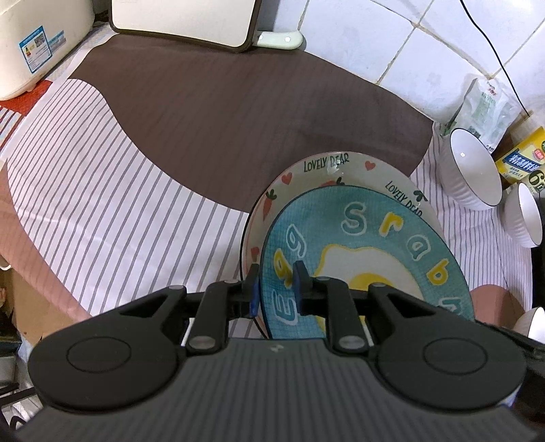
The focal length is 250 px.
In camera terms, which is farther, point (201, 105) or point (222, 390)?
point (201, 105)

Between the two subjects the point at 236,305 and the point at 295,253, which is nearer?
the point at 236,305

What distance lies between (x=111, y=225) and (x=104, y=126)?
0.401 feet

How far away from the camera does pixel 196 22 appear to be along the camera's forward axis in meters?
0.278

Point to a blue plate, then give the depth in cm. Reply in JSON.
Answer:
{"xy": [374, 238], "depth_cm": 21.1}

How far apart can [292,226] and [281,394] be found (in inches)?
5.57

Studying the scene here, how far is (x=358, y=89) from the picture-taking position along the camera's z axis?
1.097 feet

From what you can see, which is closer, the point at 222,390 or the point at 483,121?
the point at 222,390

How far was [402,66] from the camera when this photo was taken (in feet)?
1.028

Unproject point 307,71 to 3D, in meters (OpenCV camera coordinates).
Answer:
(0.044, -0.197, 0.324)

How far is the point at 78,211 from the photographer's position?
0.187 metres

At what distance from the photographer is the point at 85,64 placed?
9.94 inches

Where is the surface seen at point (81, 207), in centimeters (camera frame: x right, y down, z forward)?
(-18.4, -0.2, 18.9)

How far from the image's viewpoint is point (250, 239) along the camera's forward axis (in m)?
0.165

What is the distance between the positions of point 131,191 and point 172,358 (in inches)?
7.75

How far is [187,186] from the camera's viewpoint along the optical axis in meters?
0.221

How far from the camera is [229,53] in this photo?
0.306 metres

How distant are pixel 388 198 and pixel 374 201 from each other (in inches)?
0.61
